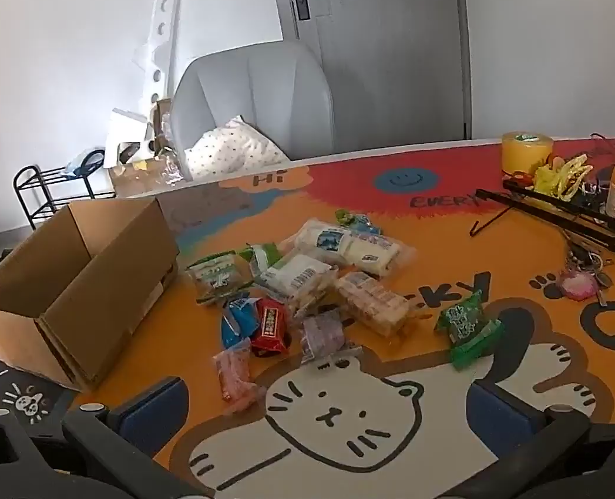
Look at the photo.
**Can you tell me which is farther away, pixel (x=395, y=253) or pixel (x=446, y=459)?**
pixel (x=395, y=253)

**Ranking pixel (x=147, y=145) and pixel (x=463, y=229) by distance from the camera, which comes out farther?**
pixel (x=147, y=145)

**distance pixel (x=446, y=459) and pixel (x=147, y=145)
[m]**
2.10

**What distance is pixel (x=13, y=80) from the camera at in m?**
2.00

**Range to pixel (x=347, y=132) in m?**
2.22

**what depth is pixel (x=15, y=107) at
[m]**
2.09

